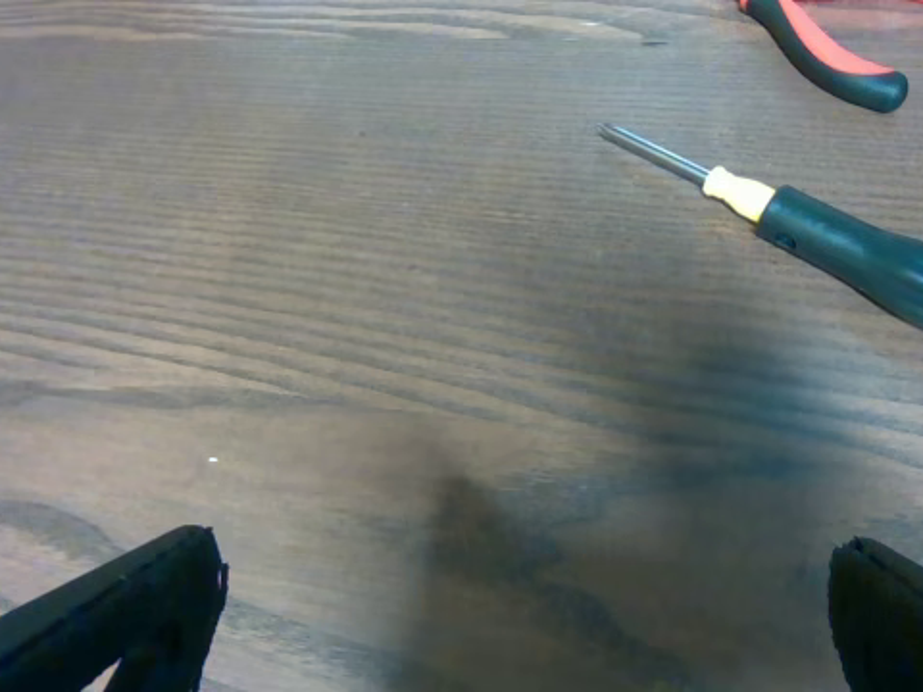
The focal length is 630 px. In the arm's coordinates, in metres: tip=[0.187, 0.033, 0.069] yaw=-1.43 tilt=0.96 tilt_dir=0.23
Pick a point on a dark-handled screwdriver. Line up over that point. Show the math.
Dark-handled screwdriver: pixel (916, 277)
Going straight down, the gripper lands at: (565, 619)
Offset right in the picture: about 0.106 m
Offset up in the picture: about 0.089 m
Picture right, in the arm's axes = (cos(yaw), sin(yaw)) = (cos(-1.43), sin(-1.43)) = (0.140, -0.990)
Picture up, in the arm's axes = (-sin(yaw), cos(yaw)) = (0.990, 0.140)
Move = offset right * picture right + offset up * picture up = 0.106 * (0.140, -0.990) + 0.089 * (0.990, 0.140) = (0.103, -0.092) m
Target = tip + move = (0.187, 0.033) + (0.103, -0.092) = (0.290, -0.059) m
Distance to move = sqrt(0.103^2 + (-0.092)^2) = 0.138 m
Lined up before the move (within 0.02 m)? 0.138 >= 0.02, so no
